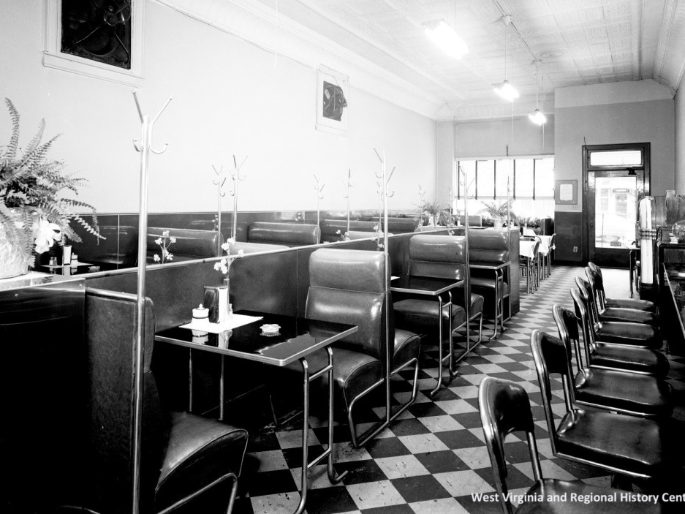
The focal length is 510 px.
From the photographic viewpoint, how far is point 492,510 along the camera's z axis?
2.43m

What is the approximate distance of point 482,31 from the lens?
814cm

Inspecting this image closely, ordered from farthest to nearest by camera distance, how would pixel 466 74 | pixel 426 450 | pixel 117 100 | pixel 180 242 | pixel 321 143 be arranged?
1. pixel 466 74
2. pixel 321 143
3. pixel 117 100
4. pixel 180 242
5. pixel 426 450

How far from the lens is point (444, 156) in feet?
45.3

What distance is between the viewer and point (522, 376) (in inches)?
171

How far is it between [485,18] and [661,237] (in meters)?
4.16

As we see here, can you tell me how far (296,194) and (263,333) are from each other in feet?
19.7

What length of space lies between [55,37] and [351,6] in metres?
3.93

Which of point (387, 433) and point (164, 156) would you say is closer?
point (387, 433)

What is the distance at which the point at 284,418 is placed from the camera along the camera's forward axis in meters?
3.46

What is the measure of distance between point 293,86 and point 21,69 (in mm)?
4201

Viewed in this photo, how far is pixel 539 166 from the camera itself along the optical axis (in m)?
13.1

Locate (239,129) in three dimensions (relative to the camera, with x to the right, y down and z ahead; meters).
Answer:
(-1.46, -1.81, 7.13)

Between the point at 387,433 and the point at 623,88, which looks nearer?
the point at 387,433

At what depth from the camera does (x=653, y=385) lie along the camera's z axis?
2.58 metres

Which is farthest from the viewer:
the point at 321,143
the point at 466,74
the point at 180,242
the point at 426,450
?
the point at 466,74

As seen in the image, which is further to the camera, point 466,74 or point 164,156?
point 466,74

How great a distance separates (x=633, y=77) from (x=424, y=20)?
601cm

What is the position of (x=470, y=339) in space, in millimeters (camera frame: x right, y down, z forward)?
(1384, 894, 5498)

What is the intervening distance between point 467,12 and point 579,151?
574 cm

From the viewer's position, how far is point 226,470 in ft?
6.75

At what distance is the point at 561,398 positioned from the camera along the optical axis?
152 inches

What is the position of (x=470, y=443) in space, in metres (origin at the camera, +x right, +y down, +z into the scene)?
(0.79, 1.15, 3.13)
